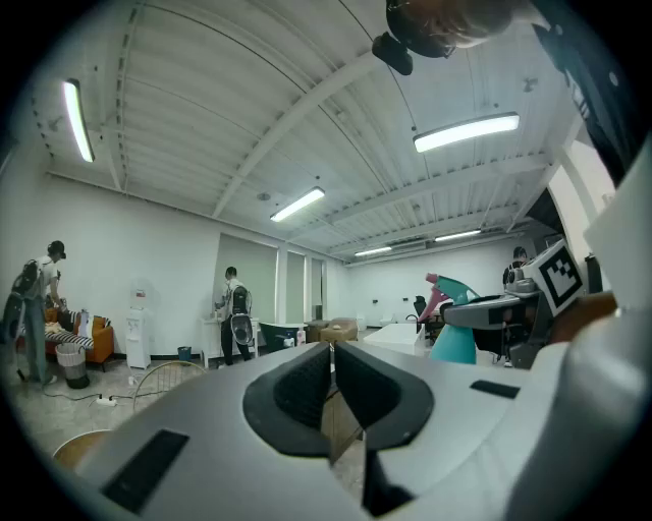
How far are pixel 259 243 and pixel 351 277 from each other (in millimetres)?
3537

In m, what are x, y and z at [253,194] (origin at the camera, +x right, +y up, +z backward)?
(-1.272, 1.127, -2.329)

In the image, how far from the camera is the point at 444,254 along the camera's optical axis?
4075 millimetres

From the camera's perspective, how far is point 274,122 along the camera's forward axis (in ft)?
3.89

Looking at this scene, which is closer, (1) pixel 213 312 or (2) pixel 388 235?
(1) pixel 213 312

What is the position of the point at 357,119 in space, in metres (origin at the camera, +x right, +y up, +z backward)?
(0.286, 1.421, -1.197)

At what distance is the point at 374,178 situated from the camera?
205.0 centimetres

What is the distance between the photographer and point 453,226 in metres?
2.92

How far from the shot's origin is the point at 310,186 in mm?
2235

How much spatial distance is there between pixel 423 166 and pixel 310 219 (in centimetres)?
231.7

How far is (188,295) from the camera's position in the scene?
2127mm

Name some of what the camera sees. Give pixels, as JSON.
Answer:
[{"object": "bottle", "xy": [453, 332]}]

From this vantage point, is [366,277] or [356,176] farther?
[366,277]

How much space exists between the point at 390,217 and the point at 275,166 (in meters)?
2.48

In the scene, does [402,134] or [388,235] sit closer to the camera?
[402,134]

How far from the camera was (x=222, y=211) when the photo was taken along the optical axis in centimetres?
263.1

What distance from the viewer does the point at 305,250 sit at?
4.66 metres

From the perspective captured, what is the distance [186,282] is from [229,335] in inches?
49.61
